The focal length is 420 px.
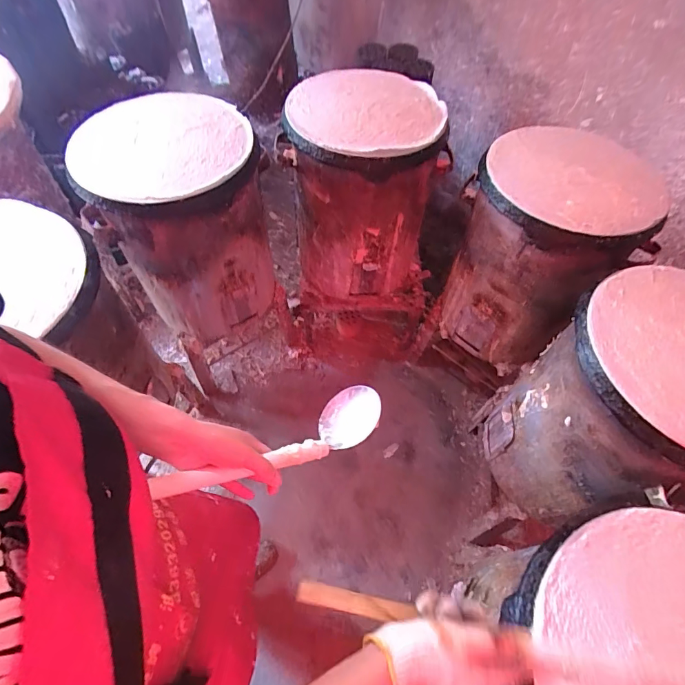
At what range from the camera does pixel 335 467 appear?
145.9 centimetres

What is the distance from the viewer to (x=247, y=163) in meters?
0.892

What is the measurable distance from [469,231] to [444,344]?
0.507 meters

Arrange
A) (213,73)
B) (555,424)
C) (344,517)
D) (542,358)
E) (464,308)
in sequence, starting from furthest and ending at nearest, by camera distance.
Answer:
1. (213,73)
2. (344,517)
3. (464,308)
4. (542,358)
5. (555,424)

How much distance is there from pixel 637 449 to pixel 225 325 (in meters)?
0.979

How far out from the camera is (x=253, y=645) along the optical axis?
2.365 ft

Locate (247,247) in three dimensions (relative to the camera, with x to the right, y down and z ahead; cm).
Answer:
(-25.2, -25.4, 111.3)

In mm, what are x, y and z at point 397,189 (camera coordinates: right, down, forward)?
(138, -381, 1038)

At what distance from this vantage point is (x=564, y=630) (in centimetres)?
47.2

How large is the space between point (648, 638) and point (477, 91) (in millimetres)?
2144

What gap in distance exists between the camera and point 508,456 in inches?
39.54

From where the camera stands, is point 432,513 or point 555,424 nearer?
point 555,424

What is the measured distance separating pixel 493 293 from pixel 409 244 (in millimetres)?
283

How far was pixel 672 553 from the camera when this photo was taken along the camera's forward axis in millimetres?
526

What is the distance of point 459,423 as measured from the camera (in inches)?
60.27

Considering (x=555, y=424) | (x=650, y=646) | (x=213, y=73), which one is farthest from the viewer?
(x=213, y=73)

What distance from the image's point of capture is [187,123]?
0.914 m

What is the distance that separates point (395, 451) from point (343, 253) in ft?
2.399

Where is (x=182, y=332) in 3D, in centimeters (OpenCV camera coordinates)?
(-47.1, -2.9, 122.7)

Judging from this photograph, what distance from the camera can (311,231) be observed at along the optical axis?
1163 millimetres

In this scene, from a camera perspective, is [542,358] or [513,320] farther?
[513,320]

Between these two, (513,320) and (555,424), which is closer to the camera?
(555,424)

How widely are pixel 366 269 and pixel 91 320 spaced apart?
0.733 meters
